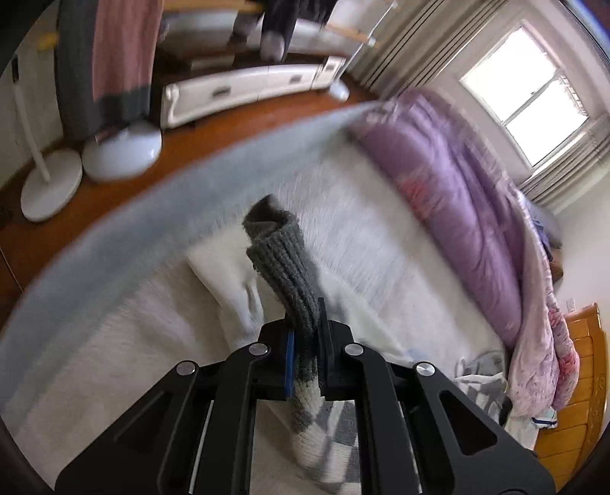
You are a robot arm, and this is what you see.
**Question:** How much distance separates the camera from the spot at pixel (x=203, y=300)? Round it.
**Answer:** 24 centimeters.

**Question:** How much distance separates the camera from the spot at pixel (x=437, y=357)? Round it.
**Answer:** 36 centimeters.

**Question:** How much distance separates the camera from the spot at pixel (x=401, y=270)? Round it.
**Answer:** 40 centimeters.

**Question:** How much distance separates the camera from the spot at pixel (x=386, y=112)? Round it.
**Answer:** 54 centimeters.

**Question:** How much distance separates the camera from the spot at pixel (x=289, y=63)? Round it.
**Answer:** 110 centimeters.

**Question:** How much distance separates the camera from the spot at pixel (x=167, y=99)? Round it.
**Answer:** 66 centimeters.

